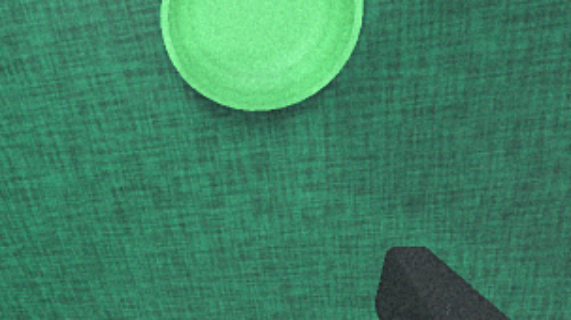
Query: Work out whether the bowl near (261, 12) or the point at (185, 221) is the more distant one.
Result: The point at (185, 221)
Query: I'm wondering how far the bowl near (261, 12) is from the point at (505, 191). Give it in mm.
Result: 152 mm
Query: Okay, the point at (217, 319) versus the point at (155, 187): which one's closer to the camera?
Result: The point at (155, 187)
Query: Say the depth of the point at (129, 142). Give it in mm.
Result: 286 mm
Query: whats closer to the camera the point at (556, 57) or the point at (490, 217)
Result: The point at (556, 57)
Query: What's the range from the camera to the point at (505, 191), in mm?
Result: 312 mm
